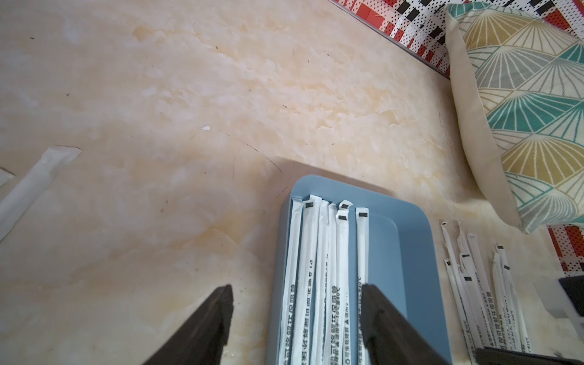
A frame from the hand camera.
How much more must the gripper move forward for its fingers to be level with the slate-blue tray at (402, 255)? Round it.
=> 13 centimetres.
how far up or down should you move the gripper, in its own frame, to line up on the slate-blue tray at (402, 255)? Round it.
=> Down: 11 centimetres.
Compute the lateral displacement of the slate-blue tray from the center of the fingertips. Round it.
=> Right: 14 centimetres.
